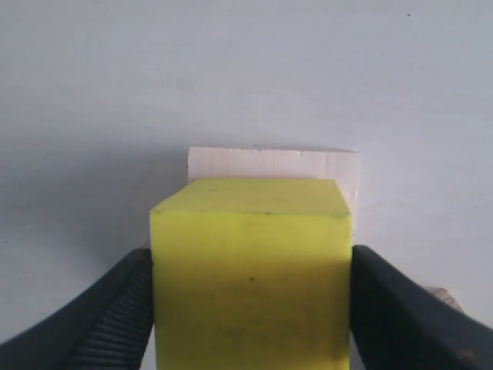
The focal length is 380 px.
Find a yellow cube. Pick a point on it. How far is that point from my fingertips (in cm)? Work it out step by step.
Where the fingertips would meet: pixel (250, 276), depth ≈ 12.0 cm
Yellow cube: pixel (252, 252), depth ≈ 10.2 cm
Forward = object depth - fingertip depth = 10.2 - 12.0 = -1.8 cm
Right of the fingertips ≈ 0.0 cm
Down from the fingertips ≈ -1.1 cm
Total distance = √(forward² + right² + down²) = √((-1.8)² + 0.0² + (-1.1)²) = 2.1 cm
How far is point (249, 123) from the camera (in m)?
0.261
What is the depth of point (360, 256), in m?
0.103
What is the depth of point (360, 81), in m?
0.244
